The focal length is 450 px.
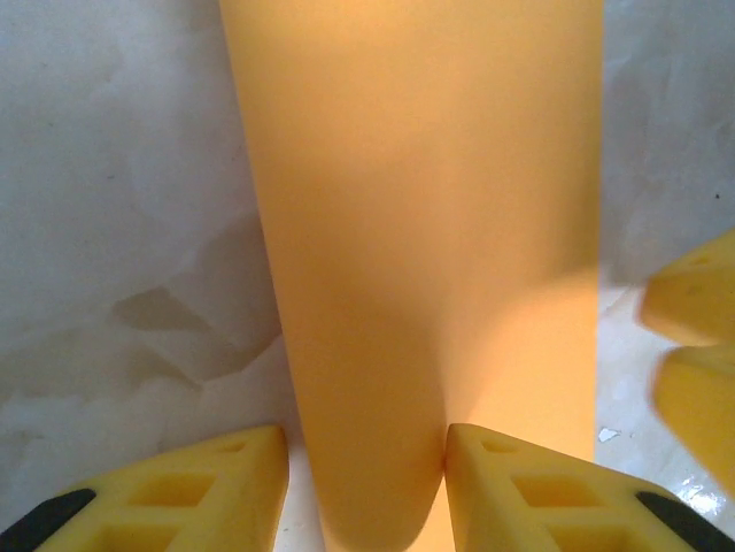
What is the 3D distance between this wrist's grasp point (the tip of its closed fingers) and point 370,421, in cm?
0.5

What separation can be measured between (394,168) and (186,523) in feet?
0.22

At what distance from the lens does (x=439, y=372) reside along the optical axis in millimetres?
103

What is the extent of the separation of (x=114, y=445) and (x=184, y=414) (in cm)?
1.2

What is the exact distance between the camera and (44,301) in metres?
0.07

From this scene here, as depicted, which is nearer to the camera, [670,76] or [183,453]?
[183,453]

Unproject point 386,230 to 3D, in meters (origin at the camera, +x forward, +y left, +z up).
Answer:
(0.091, -0.005, 0.010)

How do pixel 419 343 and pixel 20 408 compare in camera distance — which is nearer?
pixel 20 408

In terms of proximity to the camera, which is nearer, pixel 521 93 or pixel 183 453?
pixel 183 453

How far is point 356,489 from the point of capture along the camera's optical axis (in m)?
0.10

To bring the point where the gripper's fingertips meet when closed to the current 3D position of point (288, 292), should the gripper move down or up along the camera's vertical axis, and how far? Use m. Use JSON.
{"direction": "up", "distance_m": 0.032}

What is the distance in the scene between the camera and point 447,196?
0.316 ft

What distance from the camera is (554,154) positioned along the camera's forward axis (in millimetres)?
109

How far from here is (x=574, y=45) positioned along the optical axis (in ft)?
0.34

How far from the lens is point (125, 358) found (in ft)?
0.25

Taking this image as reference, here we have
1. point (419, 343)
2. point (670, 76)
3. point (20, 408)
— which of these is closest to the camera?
point (20, 408)

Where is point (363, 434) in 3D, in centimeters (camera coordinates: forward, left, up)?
(9.6, -0.1, -3.3)

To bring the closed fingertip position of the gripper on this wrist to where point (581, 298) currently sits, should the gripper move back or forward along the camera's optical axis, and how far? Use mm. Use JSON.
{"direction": "forward", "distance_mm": 31}

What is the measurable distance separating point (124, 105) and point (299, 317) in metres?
0.04

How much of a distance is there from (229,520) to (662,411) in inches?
3.34

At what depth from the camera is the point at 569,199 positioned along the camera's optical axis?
0.375ft

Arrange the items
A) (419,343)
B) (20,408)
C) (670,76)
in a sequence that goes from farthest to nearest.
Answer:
(670,76) > (419,343) > (20,408)

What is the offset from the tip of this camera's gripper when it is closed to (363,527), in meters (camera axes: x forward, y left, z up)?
(0.009, 0.000, -0.022)

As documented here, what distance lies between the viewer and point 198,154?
74 mm

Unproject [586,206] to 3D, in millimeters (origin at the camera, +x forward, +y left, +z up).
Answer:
(118, -59, 19)

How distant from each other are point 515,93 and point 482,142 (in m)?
0.01

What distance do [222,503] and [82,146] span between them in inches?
2.18
